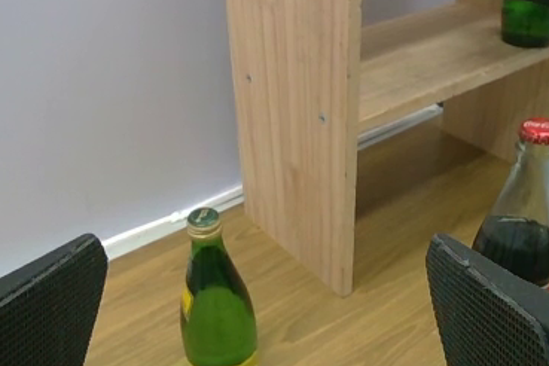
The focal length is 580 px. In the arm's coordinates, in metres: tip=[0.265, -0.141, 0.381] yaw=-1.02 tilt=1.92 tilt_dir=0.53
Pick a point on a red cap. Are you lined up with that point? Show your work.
Red cap: at (542, 131)
Spot straight below the gripper: below the image
Error right in the image ≈ 0.167 m
Error up in the image ≈ 0.214 m
Image right, in the arm's axes = (cos(yaw), sin(yaw)) = (cos(-1.02), sin(-1.02)) = (0.523, -0.852)
Image up, in the arm's axes = (-sin(yaw), cos(yaw)) = (0.852, 0.523)
Move = error right * image right + error up * image up = 0.167 * (0.523, -0.852) + 0.214 * (0.852, 0.523) = (0.270, -0.030) m
New position = tip + move = (0.265, -0.141) + (0.270, -0.030) = (0.535, -0.171) m
Length of the move = sqrt(0.270^2 + (-0.030)^2) = 0.272 m
Lined up (within 0.02 m)? 0.272 >= 0.02, so no
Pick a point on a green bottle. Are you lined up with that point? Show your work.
Green bottle: at (217, 320)
Spot straight below the gripper: below the image
Error right in the image ≈ -0.064 m
Error up in the image ≈ 0.252 m
Image right, in the arm's axes = (cos(yaw), sin(yaw)) = (cos(-1.02), sin(-1.02)) = (0.523, -0.852)
Image up, in the arm's axes = (-sin(yaw), cos(yaw)) = (0.852, 0.523)
Move = error right * image right + error up * image up = -0.064 * (0.523, -0.852) + 0.252 * (0.852, 0.523) = (0.181, 0.186) m
New position = tip + move = (0.265, -0.141) + (0.181, 0.186) = (0.446, 0.045) m
Length of the move = sqrt(0.181^2 + 0.186^2) = 0.260 m
Lined up (within 0.02 m)? 0.260 >= 0.02, so no
